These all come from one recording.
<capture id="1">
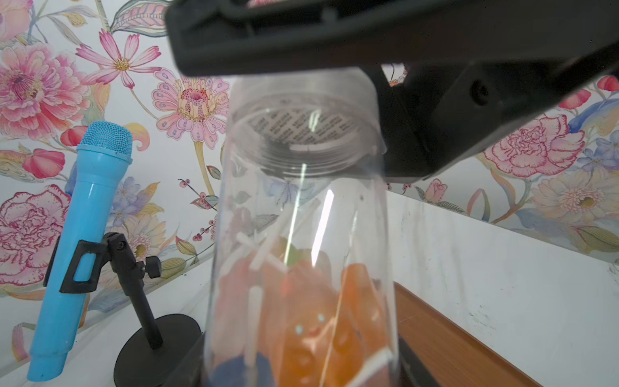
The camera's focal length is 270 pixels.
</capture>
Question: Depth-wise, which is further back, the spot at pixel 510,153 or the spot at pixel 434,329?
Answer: the spot at pixel 510,153

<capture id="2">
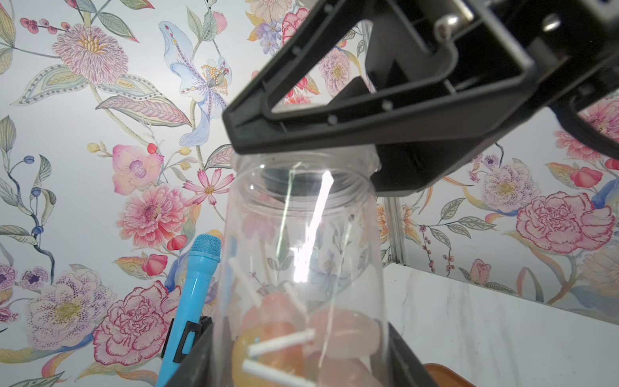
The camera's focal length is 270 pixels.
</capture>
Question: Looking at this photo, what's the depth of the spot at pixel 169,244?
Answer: 52.9 cm

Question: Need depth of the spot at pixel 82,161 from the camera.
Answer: 44.6 cm

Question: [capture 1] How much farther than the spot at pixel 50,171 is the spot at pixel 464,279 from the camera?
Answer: 9.9 cm

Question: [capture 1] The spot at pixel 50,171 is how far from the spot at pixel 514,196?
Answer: 87.6 cm

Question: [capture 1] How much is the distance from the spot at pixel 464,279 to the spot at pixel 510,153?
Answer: 31.1 cm

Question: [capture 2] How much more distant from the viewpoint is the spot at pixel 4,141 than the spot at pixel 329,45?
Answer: 30.6 cm

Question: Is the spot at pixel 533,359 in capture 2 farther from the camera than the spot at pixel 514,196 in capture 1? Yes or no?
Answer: no

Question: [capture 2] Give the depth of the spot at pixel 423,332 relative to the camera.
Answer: 57.4 cm

